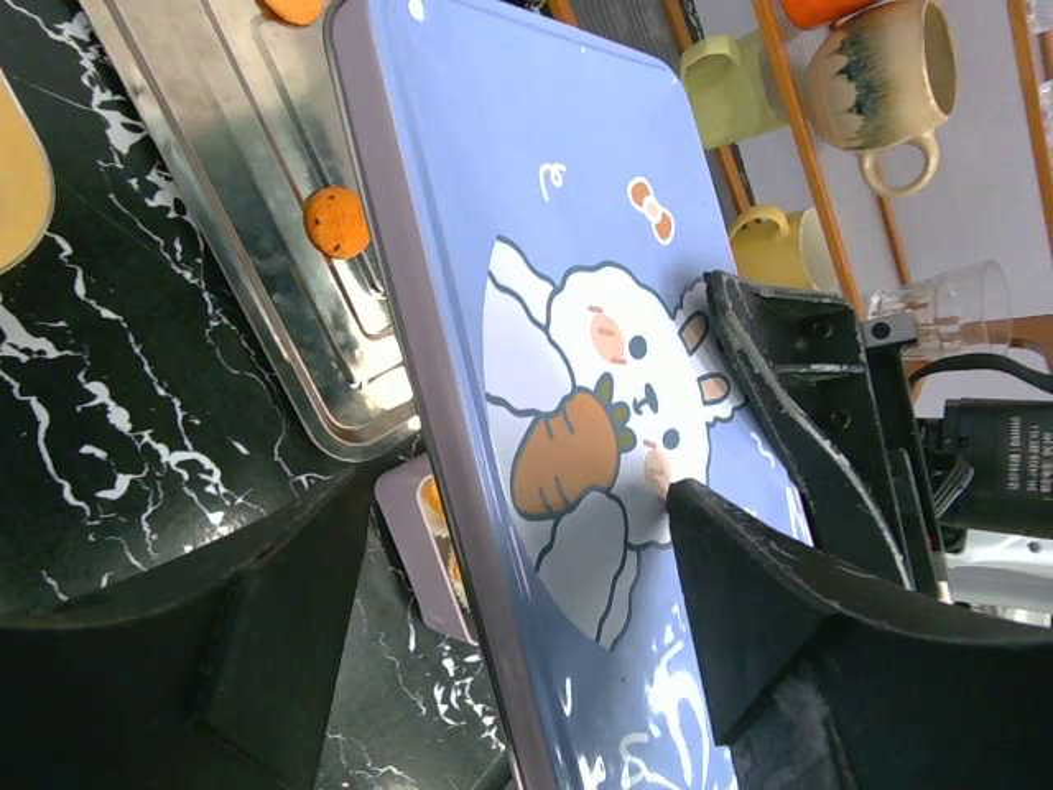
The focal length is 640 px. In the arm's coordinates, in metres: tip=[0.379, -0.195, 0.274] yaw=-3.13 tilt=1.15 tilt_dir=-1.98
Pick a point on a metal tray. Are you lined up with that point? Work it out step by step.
Metal tray: at (227, 86)
Where the gripper would land if lowered straight down: (520, 484)
Error right in the image ≈ -0.002 m
Error up in the image ≈ 0.220 m
Image right, in the arm's axes = (cos(yaw), sin(yaw)) = (cos(-3.13), sin(-3.13)) = (-1.000, -0.012)
Image up, in the arm's axes = (-sin(yaw), cos(yaw)) = (0.012, -1.000)
Move = error right × image right + error up × image up = -0.002 × (-1.000, -0.012) + 0.220 × (0.012, -1.000) = (0.005, -0.220) m
Target = tip + move = (0.379, -0.195) + (0.005, -0.220) = (0.384, -0.415) m
Distance to move = √(0.005² + (-0.220)²) = 0.220 m
Lined up (within 0.02 m)? 0.220 ≥ 0.02, so no
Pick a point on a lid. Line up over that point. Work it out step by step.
Lid: at (550, 226)
Where the gripper would land if lowered straight down: (520, 484)
Error right in the image ≈ -0.008 m, ignoring height (the point only appears right of the landing spot because of the viewpoint)
Error up in the image ≈ 0.055 m
Image right, in the arm's axes = (cos(yaw), sin(yaw)) = (cos(-3.13), sin(-3.13)) = (-1.000, -0.012)
Image up, in the arm's axes = (-sin(yaw), cos(yaw)) = (0.012, -1.000)
Move = error right × image right + error up × image up = -0.008 × (-1.000, -0.012) + 0.055 × (0.012, -1.000) = (0.009, -0.055) m
Target = tip + move = (0.379, -0.195) + (0.009, -0.055) = (0.388, -0.250) m
Distance to move = √(0.009² + (-0.055)²) = 0.056 m
Lined up to begin with (within 0.02 m)? 0.056 ≥ 0.02, so no
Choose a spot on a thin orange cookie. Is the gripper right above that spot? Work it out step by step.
Thin orange cookie: at (334, 213)
Where the gripper would land if lowered straight down: (520, 484)
Error right in the image ≈ 0.063 m, ignoring height (the point only appears left of the landing spot because of the viewpoint)
Error up in the image ≈ 0.162 m
Image right, in the arm's axes = (cos(yaw), sin(yaw)) = (cos(-3.13), sin(-3.13)) = (-1.000, -0.012)
Image up, in the arm's axes = (-sin(yaw), cos(yaw)) = (0.012, -1.000)
Move = error right × image right + error up × image up = 0.063 × (-1.000, -0.012) + 0.162 × (0.012, -1.000) = (-0.061, -0.163) m
Target = tip + move = (0.379, -0.195) + (-0.061, -0.163) = (0.318, -0.358) m
Distance to move = √((-0.061)² + (-0.163)²) = 0.174 m
Lined up (within 0.02 m)? 0.174 ≥ 0.02, so no
